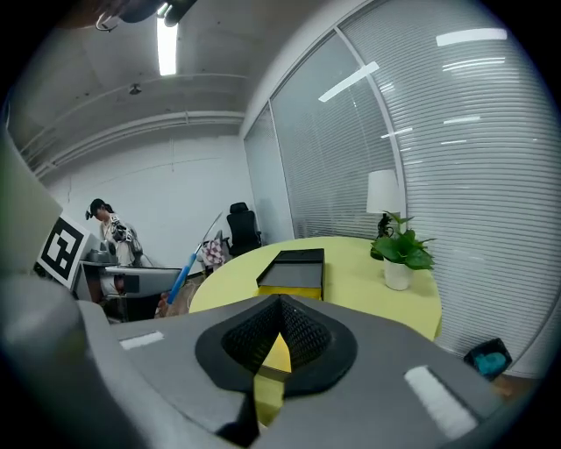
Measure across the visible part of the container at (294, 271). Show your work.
True size ≈ 21.0 cm
Edges: (260, 274), (323, 274)
Apparent size = 323 - 260 = 63 px
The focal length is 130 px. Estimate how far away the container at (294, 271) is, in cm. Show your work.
Distance = focal length × true size / apparent size = 130 × 21.0 / 63 = 43.3 cm
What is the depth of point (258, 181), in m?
2.04
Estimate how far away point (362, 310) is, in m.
0.28
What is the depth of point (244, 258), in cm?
81.0
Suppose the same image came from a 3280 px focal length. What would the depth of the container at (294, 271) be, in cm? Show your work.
Distance = focal length × true size / apparent size = 3280 × 21.0 / 63 = 1093.3 cm
